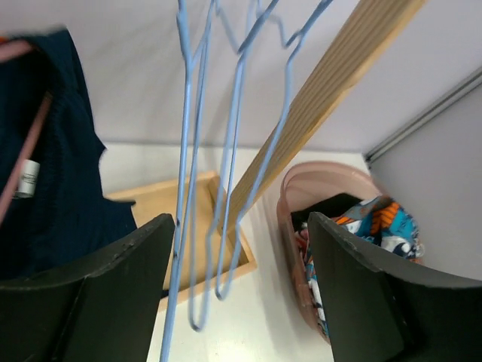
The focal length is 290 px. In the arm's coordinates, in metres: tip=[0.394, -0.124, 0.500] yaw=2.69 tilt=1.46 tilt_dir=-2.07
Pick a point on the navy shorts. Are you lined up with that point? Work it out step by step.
Navy shorts: at (56, 181)
Where the gripper would land if lowered straight down: (146, 329)
Gap right in the picture ~ -0.120 m
Gap up in the picture ~ 0.074 m
Picture right, in the arm's axes = (cos(yaw), sin(yaw)) = (cos(2.69), sin(2.69)) = (-0.900, 0.436)
Picture up, in the arm's axes = (-sin(yaw), cos(yaw)) = (-0.436, -0.900)
Move = gap right * picture right + gap up * picture up = -0.120 * (-0.900, 0.436) + 0.074 * (-0.436, -0.900) = (0.076, -0.119) m
Goal = tip + move = (0.394, -0.124) + (0.076, -0.119) = (0.470, -0.243) m
Distance to move = sqrt(0.076**2 + (-0.119)**2) = 0.141 m
Lined up (within 0.02 m)? 0.141 >= 0.02, so no
